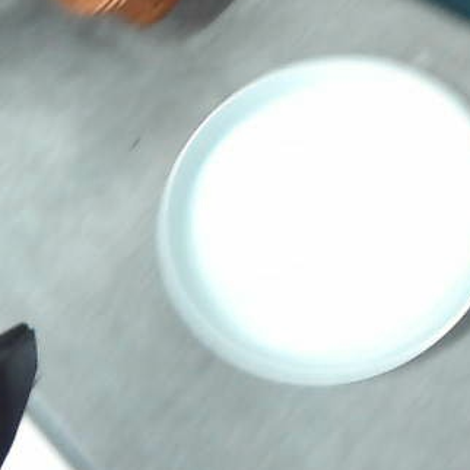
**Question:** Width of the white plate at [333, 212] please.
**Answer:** Just about 18.7 centimeters.

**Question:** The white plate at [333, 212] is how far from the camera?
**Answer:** Around 36.3 centimeters.

